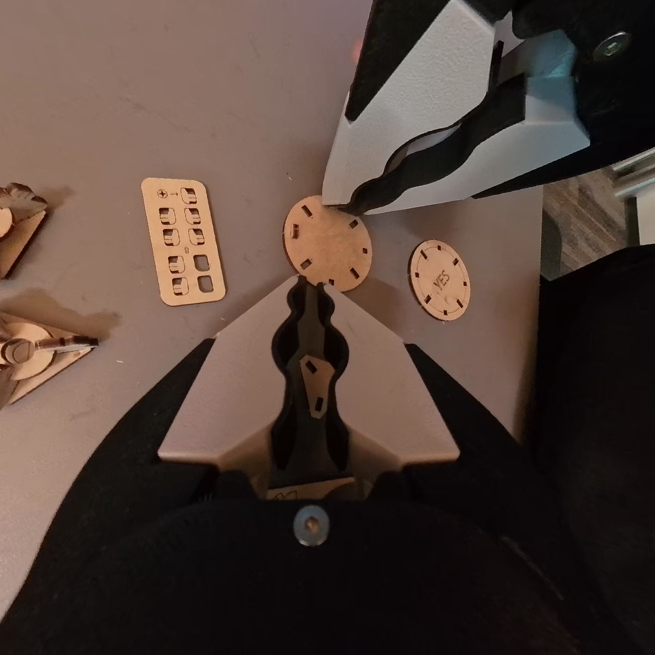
| the plain round wooden disc @ <327, 242> observed depth | 6 inches. |
| the small peg @ <295, 231> depth (from camera) | 6 inches. |
| the engraved wooden disc @ <439, 280> depth value | 8 inches. |
